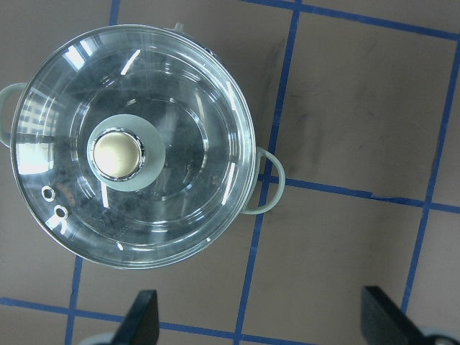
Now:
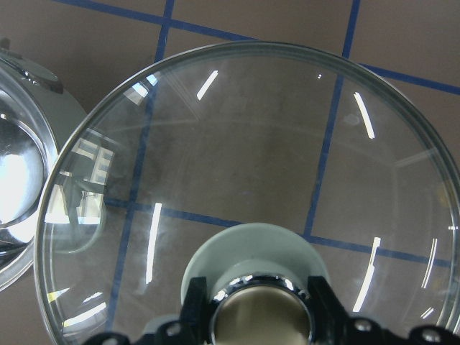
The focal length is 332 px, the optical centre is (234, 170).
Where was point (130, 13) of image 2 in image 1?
[264, 0]
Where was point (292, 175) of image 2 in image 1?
[411, 145]
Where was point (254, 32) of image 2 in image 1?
[377, 13]
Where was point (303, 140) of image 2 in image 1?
[425, 112]
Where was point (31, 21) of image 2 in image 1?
[175, 12]
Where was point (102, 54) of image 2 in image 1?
[239, 40]
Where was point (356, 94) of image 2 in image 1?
out of view
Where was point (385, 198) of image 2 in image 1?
out of view
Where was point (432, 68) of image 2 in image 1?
out of view
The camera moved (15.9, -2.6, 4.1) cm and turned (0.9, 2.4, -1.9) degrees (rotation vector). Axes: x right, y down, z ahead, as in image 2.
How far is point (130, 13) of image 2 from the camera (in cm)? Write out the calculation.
Match in image 1: (264, 0)
Lens distortion: small
Corrected for the turn = (264, 0) rotated by (-0.9, -2.4, 1.9) degrees = (255, 8)
Disparity in x = 255 - 130 = 125 px
Pixels from centre = 255 - 234 = 21 px
Depth = (focal length * move right - pixels from centre * move ahead) / disparity = (332 * 15.9 - 21 * 4.1) / 125 = (5278.8 - 86.1) / 125 = 5192.7 / 125 = 41.5 cm
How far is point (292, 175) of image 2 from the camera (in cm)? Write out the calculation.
Match in image 1: (411, 145)
Lens distortion: small
Corrected for the turn = (411, 145) rotated by (-0.9, -2.4, 1.9) degrees = (394, 156)
Disparity in x = 394 - 292 = 102 px
Pixels from centre = 394 - 234 = 160 px
Depth = (focal length * move right - pixels from centre * move ahead) / disparity = (332 * 15.9 - 160 * 4.1) / 102 = (5278.8 - 656) / 102 = 4622.8 / 102 = 45.3 cm
